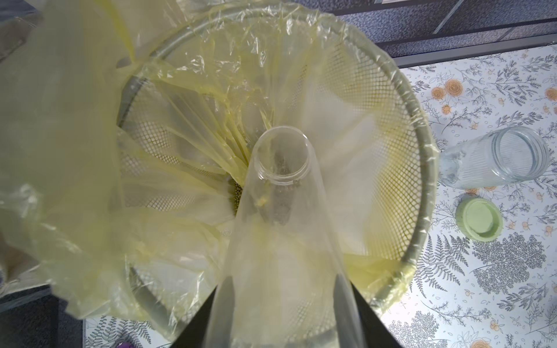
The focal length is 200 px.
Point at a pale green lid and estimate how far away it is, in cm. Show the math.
Position in the image: (478, 214)
Edges: (456, 219), (502, 219)
Size in pixels = 502 - 456 = 46 px
Physical size: about 8.6 cm
Distance = focal length * physical size / size in pixels = 200 * 8.6 / 46 = 37.4 cm
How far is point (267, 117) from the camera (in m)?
0.26
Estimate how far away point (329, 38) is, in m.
0.15
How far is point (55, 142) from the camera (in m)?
0.08
